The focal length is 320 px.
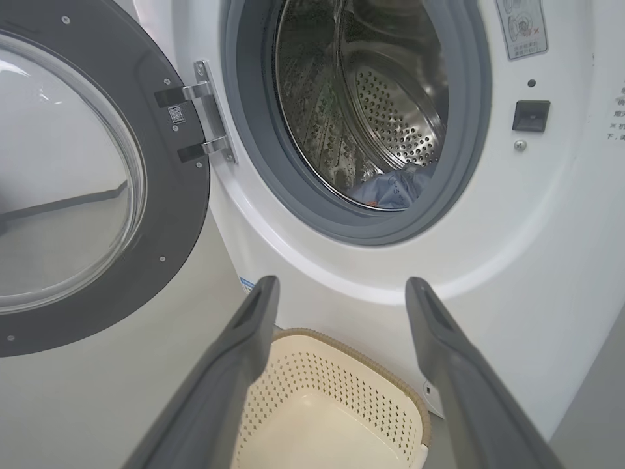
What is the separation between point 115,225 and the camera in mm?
434

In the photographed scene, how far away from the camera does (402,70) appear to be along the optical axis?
0.565 metres

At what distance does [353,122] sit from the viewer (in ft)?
2.182

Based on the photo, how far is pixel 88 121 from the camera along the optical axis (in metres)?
0.370

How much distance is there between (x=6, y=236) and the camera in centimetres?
37.5

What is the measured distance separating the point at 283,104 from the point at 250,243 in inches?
9.13

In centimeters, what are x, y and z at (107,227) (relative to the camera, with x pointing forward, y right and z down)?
(43.1, -27.3, -0.9)

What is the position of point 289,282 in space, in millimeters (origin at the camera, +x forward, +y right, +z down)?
(529, -39, 79)

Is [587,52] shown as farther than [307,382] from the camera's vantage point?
No

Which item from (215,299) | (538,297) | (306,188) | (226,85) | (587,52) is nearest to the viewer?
(587,52)

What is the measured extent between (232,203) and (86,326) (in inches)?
10.95

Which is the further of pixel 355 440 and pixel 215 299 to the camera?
pixel 215 299

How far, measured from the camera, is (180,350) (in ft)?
2.217

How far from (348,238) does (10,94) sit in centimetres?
39.5

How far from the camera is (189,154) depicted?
0.446m

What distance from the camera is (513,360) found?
1.017ft

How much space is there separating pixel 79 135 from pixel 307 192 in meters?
0.280

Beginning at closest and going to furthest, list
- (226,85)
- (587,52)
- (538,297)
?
(587,52) < (538,297) < (226,85)

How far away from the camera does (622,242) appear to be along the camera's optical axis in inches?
7.88

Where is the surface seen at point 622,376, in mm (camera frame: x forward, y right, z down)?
(453, 487, 224)

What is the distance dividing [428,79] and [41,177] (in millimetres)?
586

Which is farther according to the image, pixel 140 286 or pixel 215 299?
pixel 215 299

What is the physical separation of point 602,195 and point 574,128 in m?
0.048
